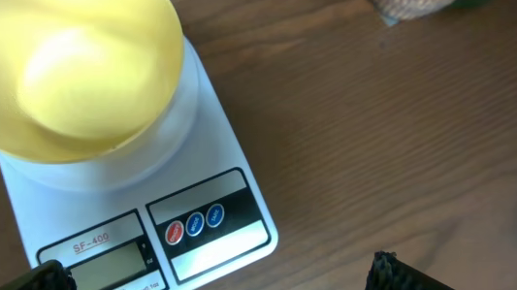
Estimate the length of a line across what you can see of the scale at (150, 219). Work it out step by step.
Physical size ≈ 15.2 cm
Edge pixels: (22, 242), (238, 142)
Size in the image = √((238 - 22)² + (242 - 142)²) = 238 px
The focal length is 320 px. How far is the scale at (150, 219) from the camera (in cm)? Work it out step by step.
Depth = focal length · physical size / size in the image = 320 · 15.2 / 238 = 20.4 cm
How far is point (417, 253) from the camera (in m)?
0.226
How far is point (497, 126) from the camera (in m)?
0.251
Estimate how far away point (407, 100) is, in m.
0.253
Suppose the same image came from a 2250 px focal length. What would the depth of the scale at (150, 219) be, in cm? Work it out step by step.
Depth = focal length · physical size / size in the image = 2250 · 15.2 / 238 = 143.7 cm
